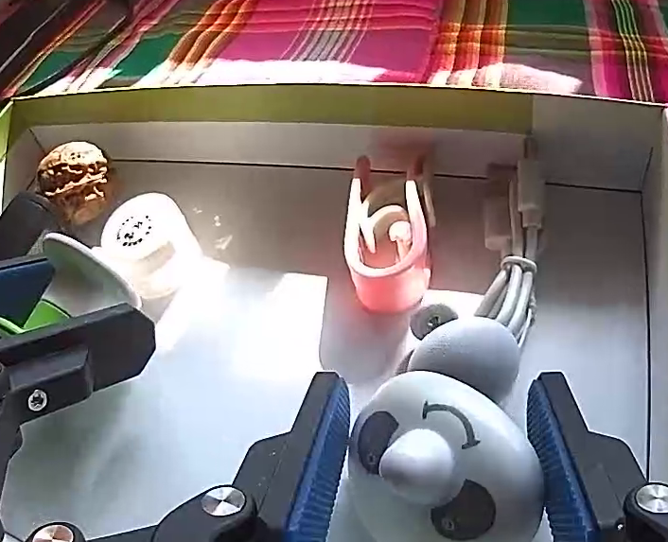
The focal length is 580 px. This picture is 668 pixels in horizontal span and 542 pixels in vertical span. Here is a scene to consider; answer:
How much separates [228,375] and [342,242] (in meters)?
0.05

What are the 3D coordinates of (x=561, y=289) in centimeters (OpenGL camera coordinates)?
(6.0, -0.5, -14.7)

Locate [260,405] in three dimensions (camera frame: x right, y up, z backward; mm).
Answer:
(-20, -35, -148)

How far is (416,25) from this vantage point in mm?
244

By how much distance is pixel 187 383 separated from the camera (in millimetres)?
156

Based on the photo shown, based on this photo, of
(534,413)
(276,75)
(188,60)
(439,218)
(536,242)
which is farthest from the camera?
(188,60)

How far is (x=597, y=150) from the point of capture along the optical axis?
150 mm

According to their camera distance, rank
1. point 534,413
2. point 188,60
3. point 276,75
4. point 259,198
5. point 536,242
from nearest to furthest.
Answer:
point 534,413 < point 536,242 < point 259,198 < point 276,75 < point 188,60

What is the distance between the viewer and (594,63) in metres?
0.21

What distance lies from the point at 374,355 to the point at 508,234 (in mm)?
49

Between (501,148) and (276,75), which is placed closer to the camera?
(501,148)

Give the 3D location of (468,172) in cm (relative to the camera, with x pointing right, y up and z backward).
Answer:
(4.0, 2.9, -16.9)

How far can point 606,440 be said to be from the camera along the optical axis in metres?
0.09

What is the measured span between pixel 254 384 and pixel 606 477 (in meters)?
0.10

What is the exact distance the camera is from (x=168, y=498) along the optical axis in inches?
5.41

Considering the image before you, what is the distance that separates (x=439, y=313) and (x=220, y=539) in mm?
85

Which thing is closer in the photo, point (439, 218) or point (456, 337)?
point (456, 337)

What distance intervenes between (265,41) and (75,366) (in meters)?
0.19

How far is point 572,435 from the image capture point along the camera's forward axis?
91 millimetres

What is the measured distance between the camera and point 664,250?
0.13 metres

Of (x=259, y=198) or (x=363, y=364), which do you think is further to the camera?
(x=259, y=198)

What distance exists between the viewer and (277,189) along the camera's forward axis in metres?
0.19

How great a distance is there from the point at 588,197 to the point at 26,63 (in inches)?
13.06
